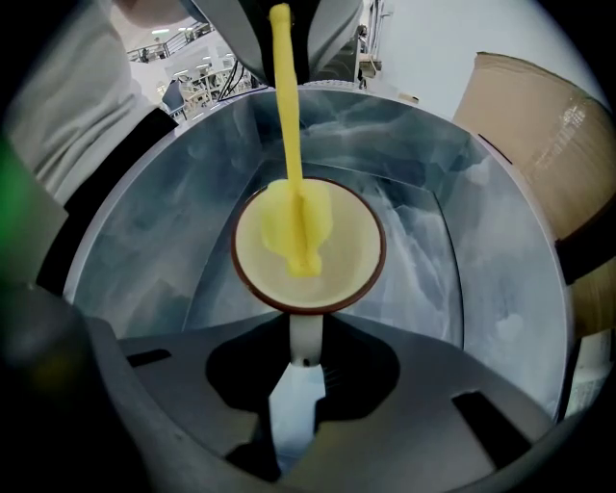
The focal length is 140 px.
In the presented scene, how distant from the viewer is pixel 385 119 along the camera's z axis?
0.500 feet

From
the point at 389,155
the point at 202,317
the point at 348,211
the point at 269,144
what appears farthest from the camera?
the point at 269,144

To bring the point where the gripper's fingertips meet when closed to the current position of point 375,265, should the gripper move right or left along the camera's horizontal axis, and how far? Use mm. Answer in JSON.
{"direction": "right", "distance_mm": 47}

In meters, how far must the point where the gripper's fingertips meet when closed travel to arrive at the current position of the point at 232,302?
0.08

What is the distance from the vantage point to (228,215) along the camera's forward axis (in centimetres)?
18.7

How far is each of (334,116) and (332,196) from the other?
0.16 m

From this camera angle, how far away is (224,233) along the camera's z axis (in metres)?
0.17

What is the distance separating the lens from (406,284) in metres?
0.15

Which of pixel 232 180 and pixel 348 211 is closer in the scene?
pixel 348 211

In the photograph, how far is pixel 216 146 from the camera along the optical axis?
5.15 inches

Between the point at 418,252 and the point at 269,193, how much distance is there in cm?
19.9

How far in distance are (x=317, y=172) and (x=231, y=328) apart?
0.802 feet

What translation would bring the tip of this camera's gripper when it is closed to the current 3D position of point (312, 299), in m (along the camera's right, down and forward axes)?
(0.010, -0.023, -0.034)

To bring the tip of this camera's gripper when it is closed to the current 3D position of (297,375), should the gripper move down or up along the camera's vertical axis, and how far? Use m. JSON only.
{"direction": "down", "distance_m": 0.074}

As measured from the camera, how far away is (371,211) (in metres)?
0.09

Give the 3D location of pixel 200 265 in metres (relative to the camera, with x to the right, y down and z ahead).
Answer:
(-0.123, 0.027, 0.147)

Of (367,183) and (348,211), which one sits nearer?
(348,211)

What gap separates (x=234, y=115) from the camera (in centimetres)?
13.9

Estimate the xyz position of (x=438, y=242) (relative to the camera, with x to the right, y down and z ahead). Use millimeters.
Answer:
(202, -1, 178)

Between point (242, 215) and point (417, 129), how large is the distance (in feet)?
0.84

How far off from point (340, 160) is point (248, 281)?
244 millimetres

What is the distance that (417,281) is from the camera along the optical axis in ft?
0.50

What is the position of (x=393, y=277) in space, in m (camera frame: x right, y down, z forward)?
(0.103, 0.042, 0.155)

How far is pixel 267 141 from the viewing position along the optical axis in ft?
0.71

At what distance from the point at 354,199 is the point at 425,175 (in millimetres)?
229

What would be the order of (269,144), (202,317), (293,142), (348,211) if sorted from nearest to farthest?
(293,142), (348,211), (202,317), (269,144)

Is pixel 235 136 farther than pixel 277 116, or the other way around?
pixel 277 116
